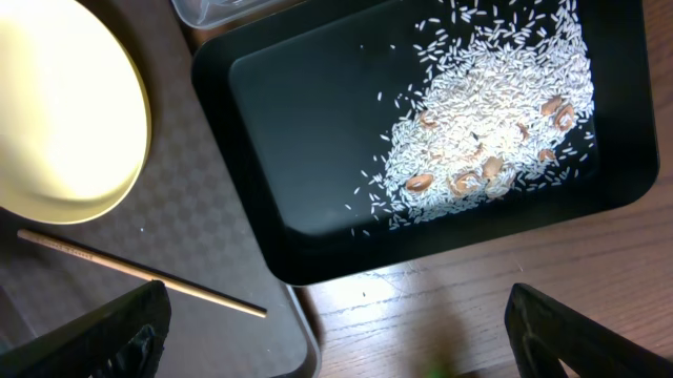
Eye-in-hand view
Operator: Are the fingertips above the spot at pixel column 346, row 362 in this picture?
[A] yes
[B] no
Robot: A
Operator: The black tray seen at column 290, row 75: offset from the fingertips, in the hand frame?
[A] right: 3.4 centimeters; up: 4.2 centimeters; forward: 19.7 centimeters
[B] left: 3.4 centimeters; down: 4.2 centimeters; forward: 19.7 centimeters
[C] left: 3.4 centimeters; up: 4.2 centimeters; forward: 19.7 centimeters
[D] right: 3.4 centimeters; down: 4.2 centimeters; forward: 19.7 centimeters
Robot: C
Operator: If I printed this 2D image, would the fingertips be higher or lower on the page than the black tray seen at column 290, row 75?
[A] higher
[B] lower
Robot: B
